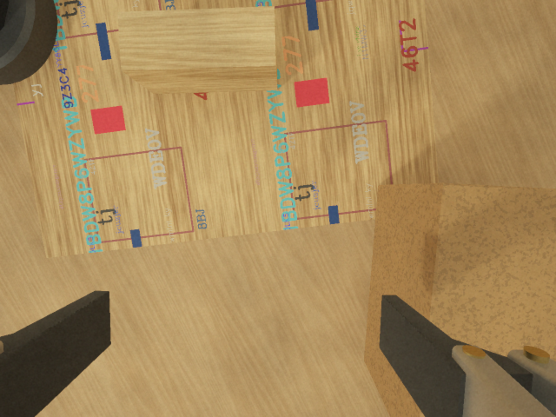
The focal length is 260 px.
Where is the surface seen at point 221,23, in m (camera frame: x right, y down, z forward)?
(-0.032, -0.105, 0.150)

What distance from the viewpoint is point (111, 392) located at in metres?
0.210

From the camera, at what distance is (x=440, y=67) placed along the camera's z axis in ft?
0.608

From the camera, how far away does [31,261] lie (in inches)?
8.00

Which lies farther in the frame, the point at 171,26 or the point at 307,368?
the point at 307,368

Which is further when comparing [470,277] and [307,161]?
[307,161]

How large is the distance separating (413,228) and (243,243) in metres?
0.116

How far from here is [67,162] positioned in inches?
7.73

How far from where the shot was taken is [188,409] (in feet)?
0.688

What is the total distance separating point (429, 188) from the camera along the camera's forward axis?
124 millimetres

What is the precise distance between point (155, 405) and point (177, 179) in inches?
7.12

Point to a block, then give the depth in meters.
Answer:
[200, 49], 0.151 meters

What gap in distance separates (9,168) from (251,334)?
221 millimetres

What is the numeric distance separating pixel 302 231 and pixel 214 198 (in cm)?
7.0

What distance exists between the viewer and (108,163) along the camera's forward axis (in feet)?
0.642

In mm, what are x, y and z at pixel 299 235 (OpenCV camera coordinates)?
(16, 20, 197)

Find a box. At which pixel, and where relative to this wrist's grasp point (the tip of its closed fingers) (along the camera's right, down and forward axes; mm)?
(464, 270), offset (94, -16, 12)

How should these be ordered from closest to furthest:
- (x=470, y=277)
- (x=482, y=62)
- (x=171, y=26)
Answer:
(x=470, y=277) < (x=171, y=26) < (x=482, y=62)

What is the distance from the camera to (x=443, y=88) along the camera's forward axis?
0.612 ft
